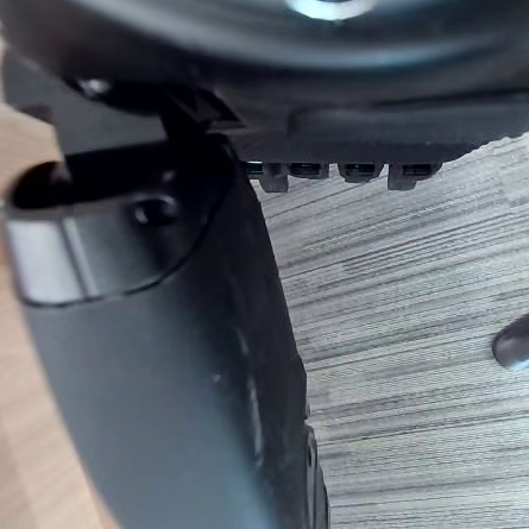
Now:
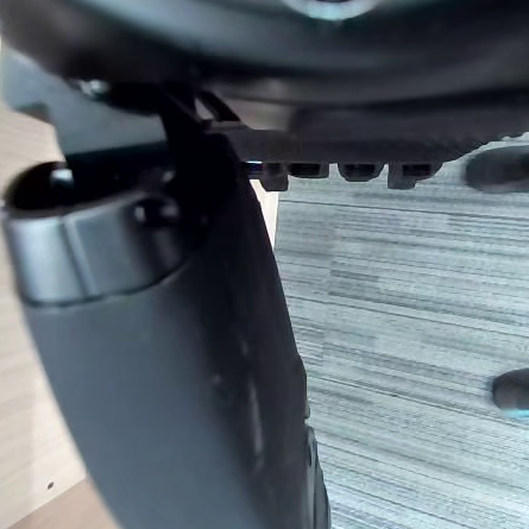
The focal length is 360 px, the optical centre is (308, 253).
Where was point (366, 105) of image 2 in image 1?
on the gripper
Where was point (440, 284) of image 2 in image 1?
[358, 325]
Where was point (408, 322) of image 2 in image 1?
[347, 368]
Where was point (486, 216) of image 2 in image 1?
[368, 255]
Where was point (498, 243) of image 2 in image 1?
[386, 273]
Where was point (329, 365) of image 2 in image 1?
hidden
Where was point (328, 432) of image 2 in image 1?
hidden
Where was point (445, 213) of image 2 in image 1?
[336, 264]
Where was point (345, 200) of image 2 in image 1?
hidden
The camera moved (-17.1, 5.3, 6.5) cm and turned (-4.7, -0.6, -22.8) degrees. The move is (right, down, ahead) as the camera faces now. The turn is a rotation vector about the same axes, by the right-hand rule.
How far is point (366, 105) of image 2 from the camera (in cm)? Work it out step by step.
In image 1: it moves with the camera, so can't triangulate
Depth by eye ≈ 5.3 cm
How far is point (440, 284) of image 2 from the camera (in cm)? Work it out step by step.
In image 1: (358, 325)
Lens distortion: small
Corrected for the turn = (358, 325) rotated by (4.7, 0.6, 22.8) degrees = (335, 310)
Disparity in x = 335 − 440 = -105 px
Pixels from centre = 335 − 308 = 27 px
Depth = (focal length × move right − pixels from centre × move ahead) / disparity = (360 × (-17.1) − 27 × 6.5) / (-105) = (-6156 − 175.5) / (-105) = -6331.5 / (-105) = 60.3 cm
